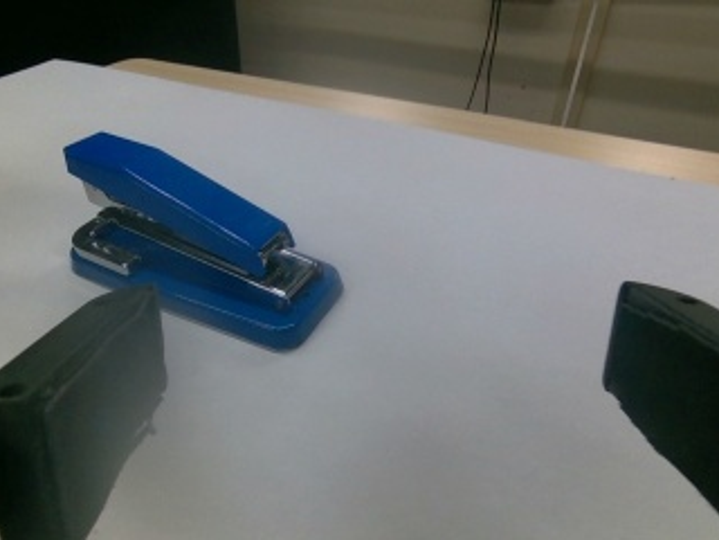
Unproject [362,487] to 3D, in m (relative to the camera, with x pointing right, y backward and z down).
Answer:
(0.001, -0.153, 0.068)

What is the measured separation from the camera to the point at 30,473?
0.056 meters

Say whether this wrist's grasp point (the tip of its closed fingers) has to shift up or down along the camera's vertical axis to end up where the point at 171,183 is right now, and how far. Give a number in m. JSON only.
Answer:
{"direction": "up", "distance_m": 0.043}

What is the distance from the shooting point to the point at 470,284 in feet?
0.744

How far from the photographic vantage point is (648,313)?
8.5cm

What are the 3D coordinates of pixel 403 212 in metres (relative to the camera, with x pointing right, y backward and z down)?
(0.024, -0.274, -0.032)

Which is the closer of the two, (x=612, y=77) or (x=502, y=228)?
(x=502, y=228)

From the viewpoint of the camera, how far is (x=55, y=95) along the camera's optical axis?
1.419 feet

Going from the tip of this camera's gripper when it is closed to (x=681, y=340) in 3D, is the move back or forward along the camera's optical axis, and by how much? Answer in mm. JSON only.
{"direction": "back", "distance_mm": 35}

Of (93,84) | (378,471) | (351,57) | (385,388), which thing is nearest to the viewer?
(378,471)

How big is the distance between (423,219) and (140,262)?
0.146 m

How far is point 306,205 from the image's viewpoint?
280 millimetres

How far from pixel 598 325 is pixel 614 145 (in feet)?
0.781

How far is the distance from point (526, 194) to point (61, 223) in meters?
0.267

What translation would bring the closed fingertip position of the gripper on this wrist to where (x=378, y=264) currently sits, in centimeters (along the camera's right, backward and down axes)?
(0.5, -12.6, -0.9)

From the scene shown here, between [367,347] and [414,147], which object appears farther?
[414,147]

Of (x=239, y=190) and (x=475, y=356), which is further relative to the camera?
(x=239, y=190)

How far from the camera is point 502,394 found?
17.9 centimetres

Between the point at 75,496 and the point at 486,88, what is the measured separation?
1.456 m

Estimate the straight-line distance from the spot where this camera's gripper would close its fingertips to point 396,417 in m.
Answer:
0.075

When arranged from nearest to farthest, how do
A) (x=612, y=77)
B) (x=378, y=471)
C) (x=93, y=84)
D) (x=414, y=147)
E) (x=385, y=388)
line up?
(x=378, y=471) → (x=385, y=388) → (x=414, y=147) → (x=93, y=84) → (x=612, y=77)

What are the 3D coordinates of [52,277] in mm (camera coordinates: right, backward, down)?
(-150, -231, 4)

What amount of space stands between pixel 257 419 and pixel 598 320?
0.145m

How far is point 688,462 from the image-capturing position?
0.078 meters

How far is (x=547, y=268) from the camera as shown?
236 millimetres

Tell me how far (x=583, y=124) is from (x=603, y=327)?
1.324 m

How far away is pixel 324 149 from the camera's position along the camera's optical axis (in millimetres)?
336
